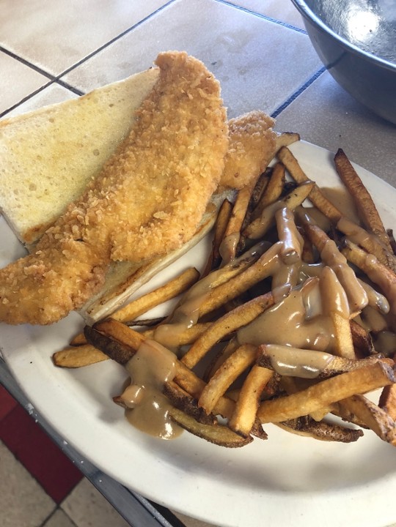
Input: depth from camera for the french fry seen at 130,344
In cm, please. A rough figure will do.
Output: 35 cm, roughly.
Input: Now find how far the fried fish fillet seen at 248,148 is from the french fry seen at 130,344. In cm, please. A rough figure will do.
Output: 14 cm
